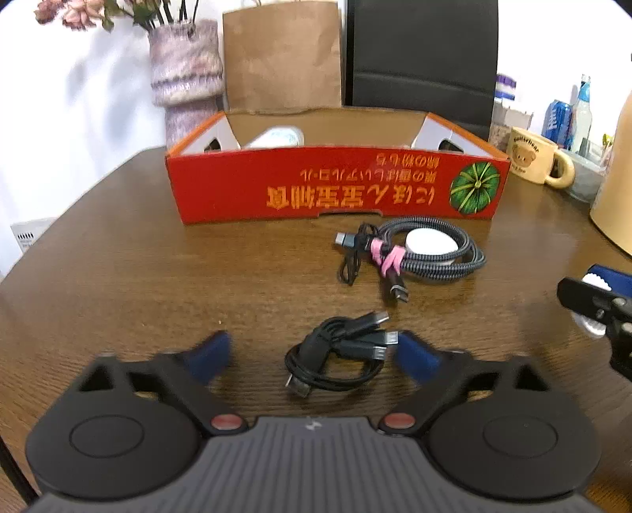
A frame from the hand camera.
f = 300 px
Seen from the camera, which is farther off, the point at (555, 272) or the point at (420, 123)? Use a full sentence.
Of the pair the point at (555, 272) and the point at (420, 123), the one farther out is the point at (420, 123).
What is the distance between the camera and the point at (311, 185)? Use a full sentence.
The camera sees the point at (311, 185) at a depth of 0.247 m.
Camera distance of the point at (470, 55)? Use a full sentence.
The distance from the camera to the point at (470, 55) is 0.345 m.
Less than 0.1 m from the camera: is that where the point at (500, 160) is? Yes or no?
no
